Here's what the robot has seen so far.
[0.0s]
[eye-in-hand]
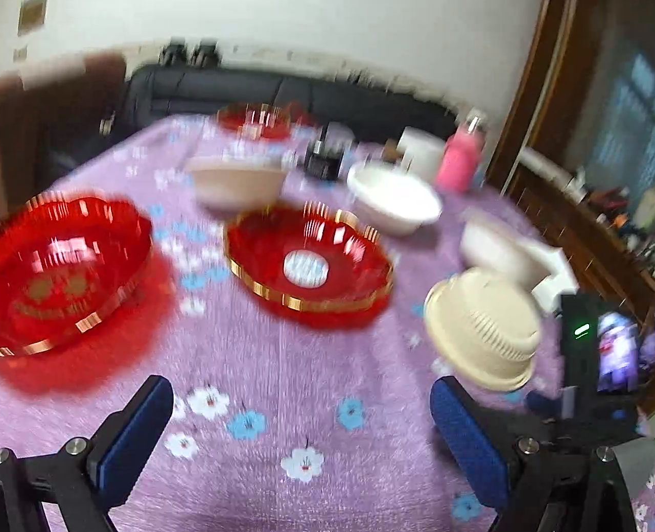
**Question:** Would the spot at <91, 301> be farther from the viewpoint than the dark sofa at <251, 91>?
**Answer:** no

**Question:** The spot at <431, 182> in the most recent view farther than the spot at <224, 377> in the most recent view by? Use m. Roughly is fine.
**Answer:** 0.3

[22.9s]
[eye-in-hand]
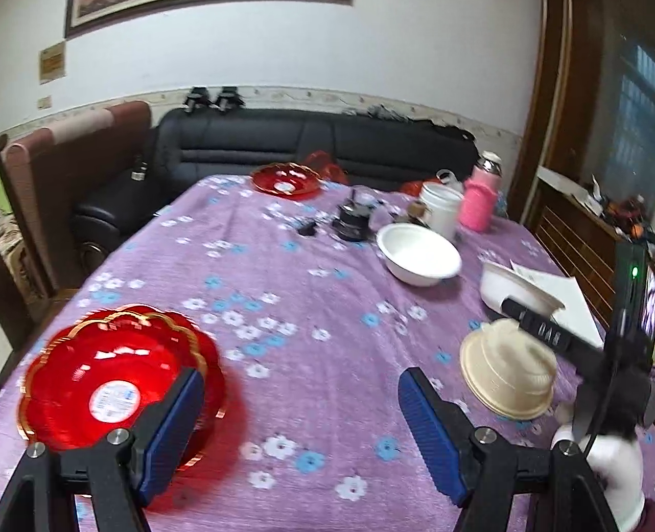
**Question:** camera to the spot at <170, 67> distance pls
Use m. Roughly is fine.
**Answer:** 1.4

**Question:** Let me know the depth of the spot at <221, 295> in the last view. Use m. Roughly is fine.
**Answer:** 0.4

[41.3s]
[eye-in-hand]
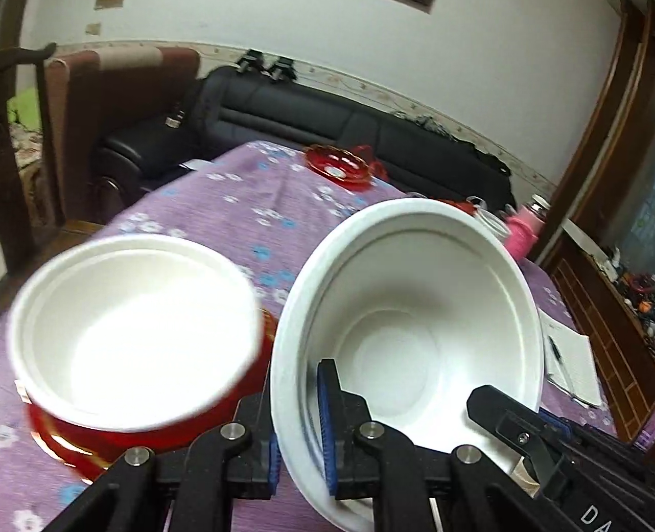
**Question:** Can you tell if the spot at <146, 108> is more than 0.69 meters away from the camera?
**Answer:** yes

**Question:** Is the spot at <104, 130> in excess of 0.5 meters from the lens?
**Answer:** yes

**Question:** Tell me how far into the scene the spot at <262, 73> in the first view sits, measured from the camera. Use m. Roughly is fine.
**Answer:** 1.3

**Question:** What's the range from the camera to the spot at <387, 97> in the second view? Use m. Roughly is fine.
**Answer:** 1.6

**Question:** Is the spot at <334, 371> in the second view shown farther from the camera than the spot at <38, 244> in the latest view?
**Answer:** no

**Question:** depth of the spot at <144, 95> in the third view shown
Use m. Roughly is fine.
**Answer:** 1.1

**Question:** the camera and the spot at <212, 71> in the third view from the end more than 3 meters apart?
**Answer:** no

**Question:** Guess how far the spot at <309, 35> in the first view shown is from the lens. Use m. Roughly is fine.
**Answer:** 1.3

